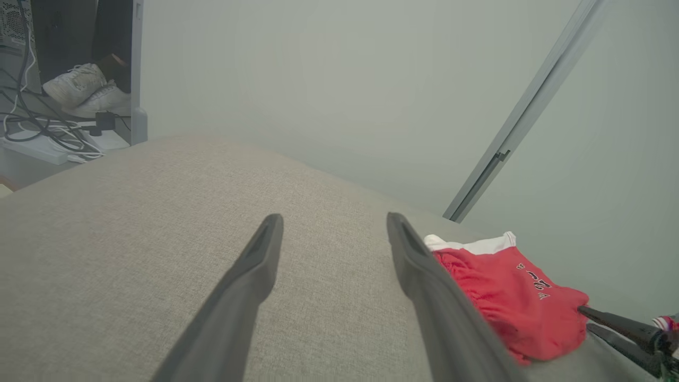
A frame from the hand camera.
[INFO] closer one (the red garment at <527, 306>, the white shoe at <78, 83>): The red garment
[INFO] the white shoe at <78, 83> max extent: 20.8 cm
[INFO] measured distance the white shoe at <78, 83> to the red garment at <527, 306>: 149.4 cm
